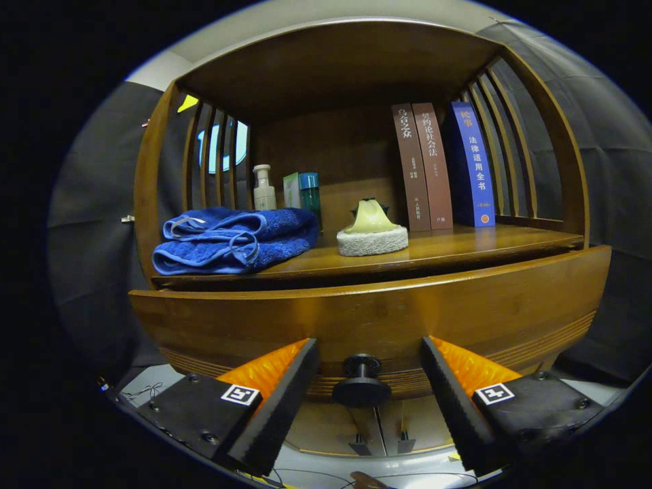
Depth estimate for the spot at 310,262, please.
About 0.208 m.
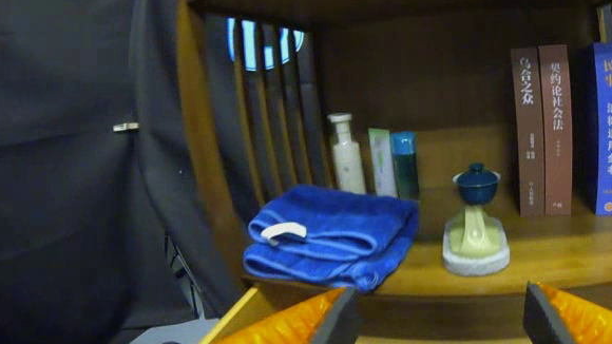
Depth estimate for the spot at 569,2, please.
About 0.363 m.
